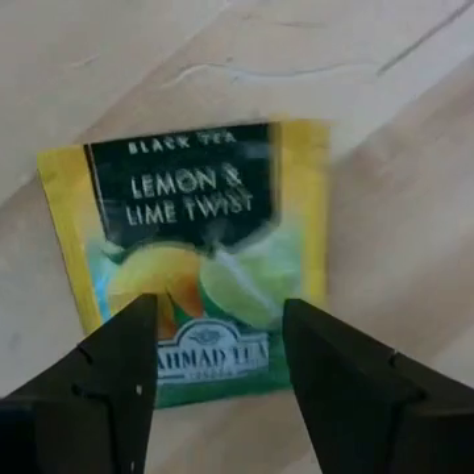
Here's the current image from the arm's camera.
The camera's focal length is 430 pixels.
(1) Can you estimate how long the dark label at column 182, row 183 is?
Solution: 0.042 meters
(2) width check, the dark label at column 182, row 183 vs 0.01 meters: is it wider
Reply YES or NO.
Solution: YES
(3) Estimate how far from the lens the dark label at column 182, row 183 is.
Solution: 0.100 meters
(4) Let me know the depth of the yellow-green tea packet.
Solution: 0.102 meters
